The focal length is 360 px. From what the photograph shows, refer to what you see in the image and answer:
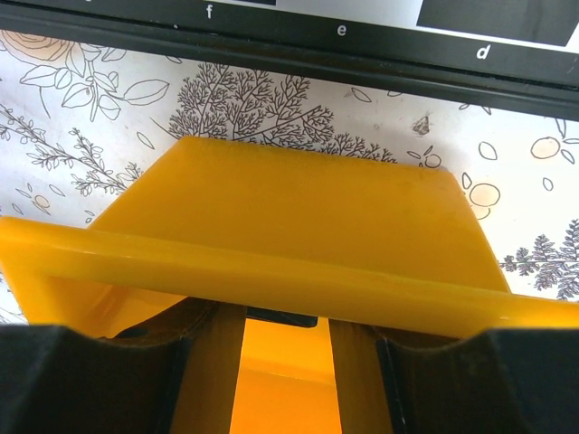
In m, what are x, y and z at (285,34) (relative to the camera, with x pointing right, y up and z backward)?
(-0.001, 0.049, -0.093)

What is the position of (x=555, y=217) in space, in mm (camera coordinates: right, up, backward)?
(99, 1, -131)

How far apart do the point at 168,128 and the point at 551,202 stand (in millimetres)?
147

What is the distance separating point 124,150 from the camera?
15.0 cm

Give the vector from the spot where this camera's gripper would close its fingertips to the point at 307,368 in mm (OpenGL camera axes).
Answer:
(11, -66, -55)

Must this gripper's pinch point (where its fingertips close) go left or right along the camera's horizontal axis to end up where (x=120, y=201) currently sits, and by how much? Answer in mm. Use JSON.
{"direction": "left", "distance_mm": 42}

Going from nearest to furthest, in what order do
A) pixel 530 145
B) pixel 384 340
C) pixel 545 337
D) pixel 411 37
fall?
pixel 545 337, pixel 384 340, pixel 411 37, pixel 530 145

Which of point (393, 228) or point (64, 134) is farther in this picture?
point (64, 134)

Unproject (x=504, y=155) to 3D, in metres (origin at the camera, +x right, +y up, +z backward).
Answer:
(0.074, 0.023, -0.122)

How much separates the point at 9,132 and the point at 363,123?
0.504 feet

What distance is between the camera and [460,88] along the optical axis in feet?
0.30

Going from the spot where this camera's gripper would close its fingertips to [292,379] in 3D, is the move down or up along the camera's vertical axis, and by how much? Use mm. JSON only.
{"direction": "down", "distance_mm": 73}

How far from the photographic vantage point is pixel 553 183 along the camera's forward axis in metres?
0.12

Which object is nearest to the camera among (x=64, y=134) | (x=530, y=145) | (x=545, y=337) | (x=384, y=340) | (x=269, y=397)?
(x=545, y=337)

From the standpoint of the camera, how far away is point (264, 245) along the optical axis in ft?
0.26

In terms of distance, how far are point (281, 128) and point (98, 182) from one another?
0.09m

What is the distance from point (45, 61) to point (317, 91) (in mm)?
104

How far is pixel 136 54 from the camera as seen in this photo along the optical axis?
0.12 metres

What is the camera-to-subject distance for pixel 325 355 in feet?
0.64

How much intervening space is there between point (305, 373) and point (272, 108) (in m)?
0.15

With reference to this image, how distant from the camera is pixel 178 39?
9.8 cm

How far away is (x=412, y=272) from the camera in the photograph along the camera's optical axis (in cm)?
7.7

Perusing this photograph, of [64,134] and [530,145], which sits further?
[64,134]

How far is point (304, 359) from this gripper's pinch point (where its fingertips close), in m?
0.08

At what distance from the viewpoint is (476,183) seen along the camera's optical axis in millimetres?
129

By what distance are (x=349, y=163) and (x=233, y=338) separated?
7.1 centimetres

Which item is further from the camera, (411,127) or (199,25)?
(411,127)
